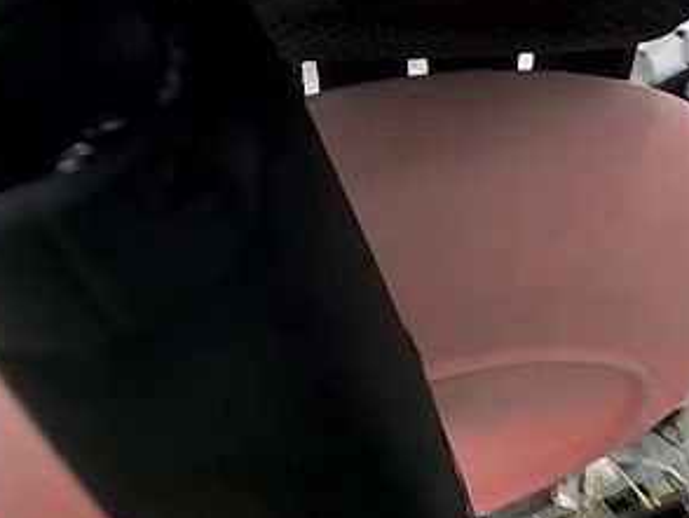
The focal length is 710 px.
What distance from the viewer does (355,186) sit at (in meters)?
0.094

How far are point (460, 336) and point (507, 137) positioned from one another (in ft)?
0.096

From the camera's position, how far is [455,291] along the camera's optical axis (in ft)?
0.326

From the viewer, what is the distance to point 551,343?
0.103 m

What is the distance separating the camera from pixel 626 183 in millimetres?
99

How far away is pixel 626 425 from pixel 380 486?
0.079m

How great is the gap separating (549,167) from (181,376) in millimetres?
61

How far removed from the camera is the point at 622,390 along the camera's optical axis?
116 mm

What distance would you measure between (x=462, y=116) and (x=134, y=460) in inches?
2.36

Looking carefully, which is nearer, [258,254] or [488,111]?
[258,254]

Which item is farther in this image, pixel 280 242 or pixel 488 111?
pixel 488 111

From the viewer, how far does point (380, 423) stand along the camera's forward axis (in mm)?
65

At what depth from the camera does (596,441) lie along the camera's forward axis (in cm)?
13.7

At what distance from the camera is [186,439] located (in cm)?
5.9

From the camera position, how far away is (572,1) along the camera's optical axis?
0.059 metres

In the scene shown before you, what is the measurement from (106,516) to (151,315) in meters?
0.025

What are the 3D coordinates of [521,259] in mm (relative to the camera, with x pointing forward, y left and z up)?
(98, -25, 0)

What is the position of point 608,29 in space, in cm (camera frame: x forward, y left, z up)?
(6.7, -2.6, 2.2)

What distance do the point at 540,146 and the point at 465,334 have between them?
29 mm

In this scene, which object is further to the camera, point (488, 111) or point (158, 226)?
point (488, 111)

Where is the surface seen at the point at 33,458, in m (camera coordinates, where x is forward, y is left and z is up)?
(0.131, 0.054, -0.035)
